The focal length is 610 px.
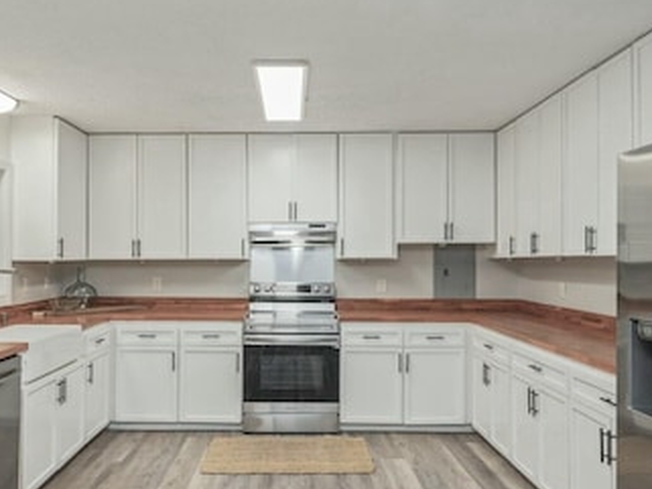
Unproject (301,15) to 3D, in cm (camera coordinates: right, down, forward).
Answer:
(-11, -95, 255)

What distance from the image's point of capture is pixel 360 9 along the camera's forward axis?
2.51 meters

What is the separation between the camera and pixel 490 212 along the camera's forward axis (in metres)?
5.01

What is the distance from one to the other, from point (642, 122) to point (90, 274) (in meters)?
4.34

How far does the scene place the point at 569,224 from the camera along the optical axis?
365 cm

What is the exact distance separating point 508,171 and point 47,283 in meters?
3.78

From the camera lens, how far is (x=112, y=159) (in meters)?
4.93

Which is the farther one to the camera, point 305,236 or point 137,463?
point 305,236

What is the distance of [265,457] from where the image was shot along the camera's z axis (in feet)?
13.1

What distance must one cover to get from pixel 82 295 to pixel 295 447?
2182mm

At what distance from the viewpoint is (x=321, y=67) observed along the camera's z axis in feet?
10.7

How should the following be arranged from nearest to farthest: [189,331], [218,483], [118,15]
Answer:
[118,15] → [218,483] → [189,331]

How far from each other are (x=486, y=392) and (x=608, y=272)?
3.68ft

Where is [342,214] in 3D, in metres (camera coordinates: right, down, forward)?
(0.12, -0.24, 4.98)

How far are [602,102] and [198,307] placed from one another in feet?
11.2

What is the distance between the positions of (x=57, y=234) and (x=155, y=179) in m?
0.92

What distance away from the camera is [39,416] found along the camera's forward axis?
10.6 feet

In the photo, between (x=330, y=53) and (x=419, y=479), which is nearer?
(x=330, y=53)

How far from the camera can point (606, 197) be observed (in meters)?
3.22

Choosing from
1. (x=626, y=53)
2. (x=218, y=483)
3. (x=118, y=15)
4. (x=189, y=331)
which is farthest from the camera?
(x=189, y=331)

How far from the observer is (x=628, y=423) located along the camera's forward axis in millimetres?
2106

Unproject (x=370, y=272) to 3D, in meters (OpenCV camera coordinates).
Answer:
(0.37, 0.25, 5.31)

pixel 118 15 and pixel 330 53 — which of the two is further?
pixel 330 53
